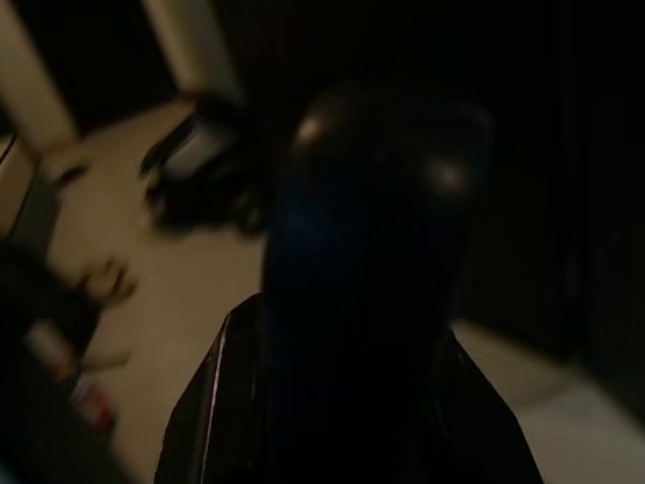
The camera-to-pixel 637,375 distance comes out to 83.2 cm.
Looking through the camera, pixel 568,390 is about 95.4 cm away.
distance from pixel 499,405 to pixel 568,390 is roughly 97.0 cm
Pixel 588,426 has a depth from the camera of 90.1 cm.
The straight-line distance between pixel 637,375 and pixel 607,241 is 20.2 cm.
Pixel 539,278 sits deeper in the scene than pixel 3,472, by 37.2 cm.
